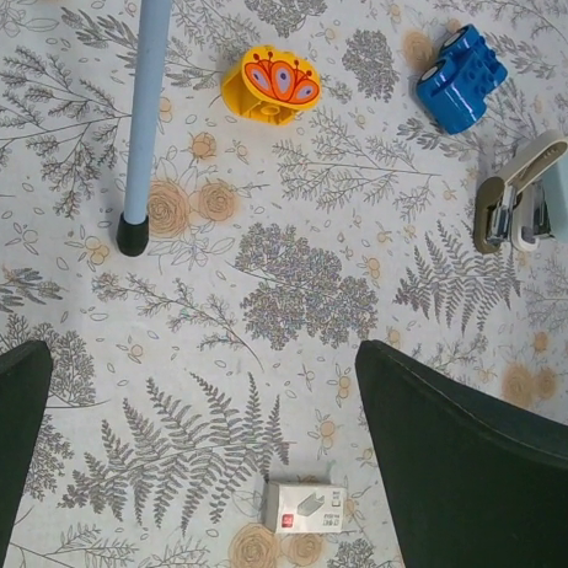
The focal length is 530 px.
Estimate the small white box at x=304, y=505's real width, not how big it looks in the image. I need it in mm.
33mm

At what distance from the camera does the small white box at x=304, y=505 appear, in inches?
13.9in

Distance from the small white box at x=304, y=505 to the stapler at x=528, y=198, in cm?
33.9cm

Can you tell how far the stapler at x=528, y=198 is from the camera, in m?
0.474m

